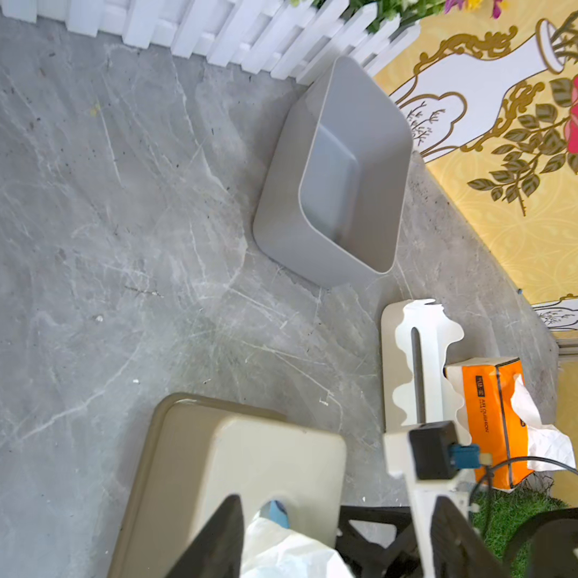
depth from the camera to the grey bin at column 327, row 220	424 millimetres
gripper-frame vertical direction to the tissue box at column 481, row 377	Down
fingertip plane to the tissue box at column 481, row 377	339 millimetres
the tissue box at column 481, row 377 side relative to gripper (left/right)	Right
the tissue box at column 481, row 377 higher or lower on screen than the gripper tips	Higher
